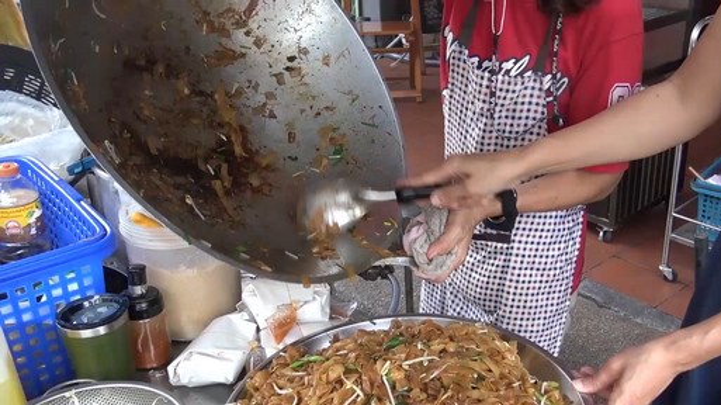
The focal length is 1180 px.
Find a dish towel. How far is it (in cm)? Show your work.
Location: (425, 239)
Opposite edges: (425, 208), (432, 280)
Size in pixels = √((432 - 425)² + (280 - 208)²) = 72 px
Real size ≈ 12.0 cm
Depth = focal length × real size / size in pixels = 1180 × 12.0 / 72 = 196.7 cm
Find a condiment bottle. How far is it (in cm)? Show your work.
Location: (146, 321)
Opposite edges: (137, 265), (155, 367)
Size in pixels = √((155 - 137)² + (367 - 265)²) = 104 px
Real size ≈ 17.1 cm
Depth = focal length × real size / size in pixels = 1180 × 17.1 / 104 = 194.0 cm
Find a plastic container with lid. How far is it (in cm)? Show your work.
Location: (180, 274)
Opposite edges: (121, 207), (218, 317)
Size in pixels = √((218 - 121)² + (317 - 207)²) = 147 px
Real size ≈ 25.0 cm
Depth = focal length × real size / size in pixels = 1180 × 25.0 / 147 = 200.7 cm
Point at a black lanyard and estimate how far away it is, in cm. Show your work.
Location: (537, 68)
Opposite edges: (495, 118), (561, 14)
Size in pixels = √((561 - 495)² + (118 - 14)²) = 123 px
Real size ≈ 21.9 cm
Depth = focal length × real size / size in pixels = 1180 × 21.9 / 123 = 210.1 cm
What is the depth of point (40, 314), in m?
1.90
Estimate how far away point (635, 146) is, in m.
2.05
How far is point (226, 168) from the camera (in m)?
1.80
